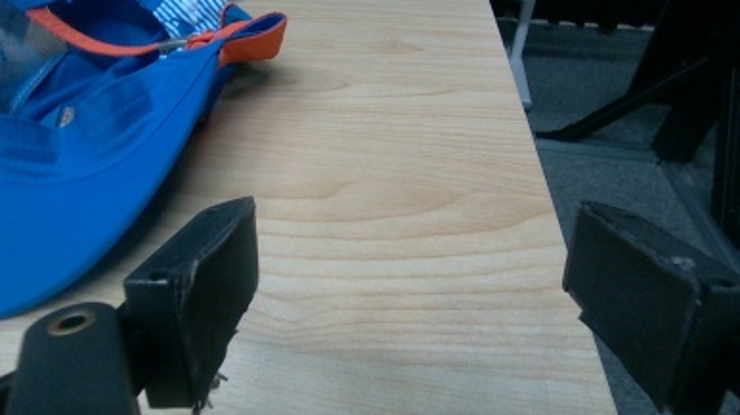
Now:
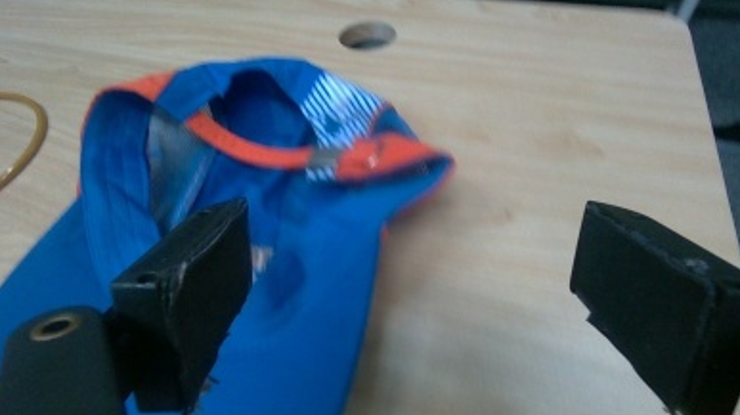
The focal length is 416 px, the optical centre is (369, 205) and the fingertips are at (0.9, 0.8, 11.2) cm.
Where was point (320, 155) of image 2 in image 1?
[171, 40]
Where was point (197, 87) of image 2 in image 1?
out of view
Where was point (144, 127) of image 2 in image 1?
out of view
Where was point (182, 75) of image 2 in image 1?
out of view
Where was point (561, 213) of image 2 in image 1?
[390, 80]
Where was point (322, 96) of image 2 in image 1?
[174, 2]
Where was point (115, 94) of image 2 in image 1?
out of view
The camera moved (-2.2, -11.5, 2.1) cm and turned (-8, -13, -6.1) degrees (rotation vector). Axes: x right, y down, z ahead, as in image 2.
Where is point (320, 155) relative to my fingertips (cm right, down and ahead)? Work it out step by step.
Same point in image 1: (171, 40)
Lens distortion: small
Without the rotation = (171, 40) rotated by (8, 13, 6.1) degrees = (289, -32)
Parallax in y = -32 − 155 = -187 px
Pixels from centre = -32 − 205 = -237 px
Depth = (focal length × move down − pixels from centre × move ahead) / parallax = (416 × (-11.5) − (-237) × 2.1) / (-187) = (-4784 − (-497.7)) / (-187) = -4286.3 / (-187) = 22.9 cm
Right of the camera = (x − centre x) × depth / focal length = (320 − 369) × 22.9 / 416 = -2.7 cm
Down from the camera = (y − centre y) × depth / focal length = (155 − 205) × 22.9 / 416 = -2.8 cm
From the fingertips = (right, down, depth) − fingertips = (-2.7, -2.8, 22.9) − (0.9, 0.8, 11.2) = (-3.6, -3.6, 11.7) cm
Would closing now pinch that exact spot? no
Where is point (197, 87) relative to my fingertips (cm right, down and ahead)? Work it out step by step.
Same point in image 1: out of view, so can't triangulate
Estimated depth ≈ 24.5 cm
Right of the camera = (x − centre x) × depth / focal length = (197 − 369) × 24.5 / 416 = -10.1 cm
Down from the camera = (y − centre y) × depth / focal length = (87 − 205) × 24.5 / 416 = -6.9 cm
From the fingertips = (right, down, depth) − fingertips = (-10.1, -6.9, 24.5) − (0.9, 0.8, 11.2) = (-11.0, -7.7, 13.3) cm
Would closing now pinch that exact spot? no
